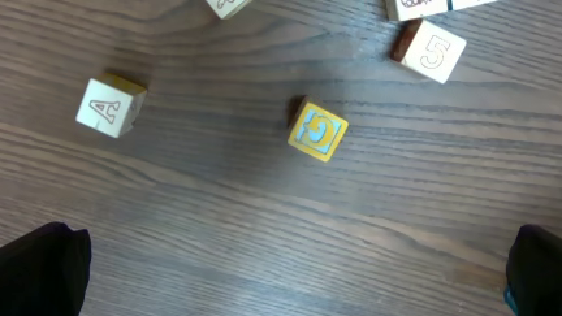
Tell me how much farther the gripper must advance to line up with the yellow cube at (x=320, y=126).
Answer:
6.3 inches.
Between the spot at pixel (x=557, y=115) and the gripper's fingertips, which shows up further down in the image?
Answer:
The gripper's fingertips.
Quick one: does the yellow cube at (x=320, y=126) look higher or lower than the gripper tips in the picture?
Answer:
Higher.
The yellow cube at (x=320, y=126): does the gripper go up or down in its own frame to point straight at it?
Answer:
Down.
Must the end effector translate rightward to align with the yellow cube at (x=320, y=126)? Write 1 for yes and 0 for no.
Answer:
1
